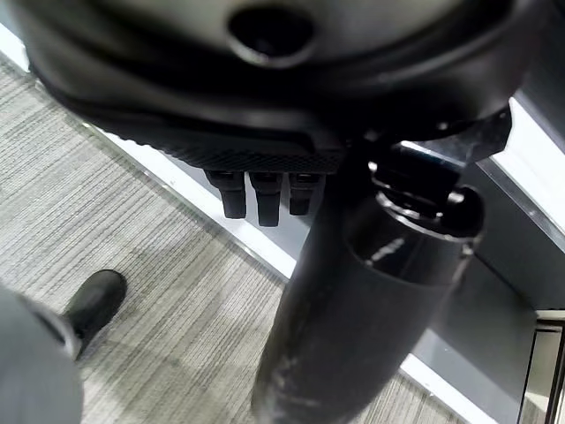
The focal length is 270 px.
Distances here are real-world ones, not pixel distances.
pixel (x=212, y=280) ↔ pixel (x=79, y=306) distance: 0.210 meters
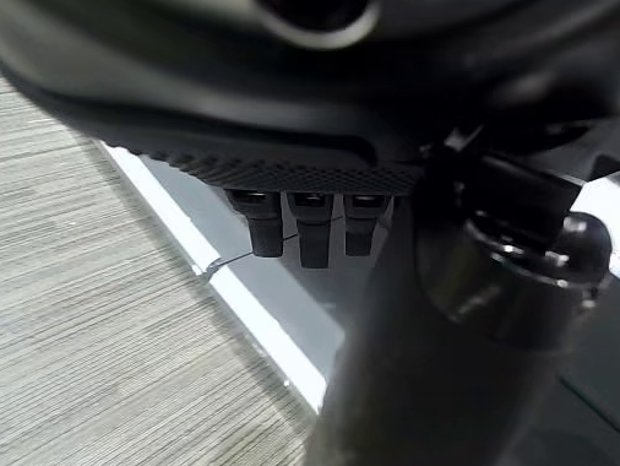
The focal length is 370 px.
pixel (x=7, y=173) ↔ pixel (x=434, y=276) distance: 0.966 meters
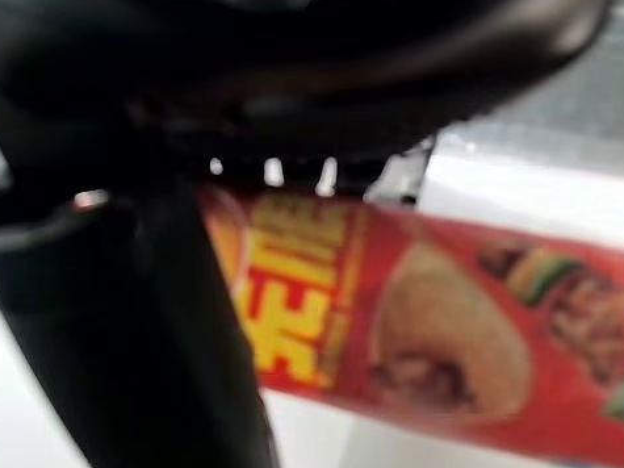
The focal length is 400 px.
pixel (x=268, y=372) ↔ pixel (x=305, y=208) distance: 0.043 meters
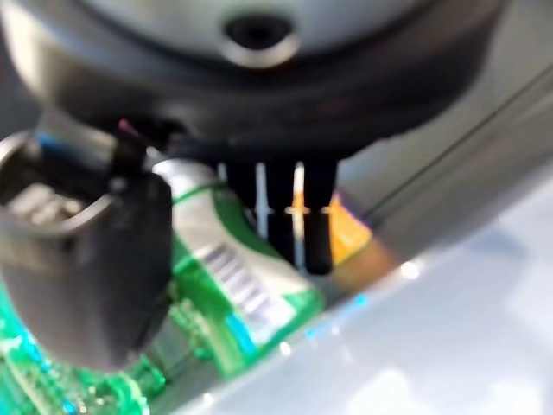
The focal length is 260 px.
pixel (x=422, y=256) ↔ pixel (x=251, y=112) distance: 0.096 meters
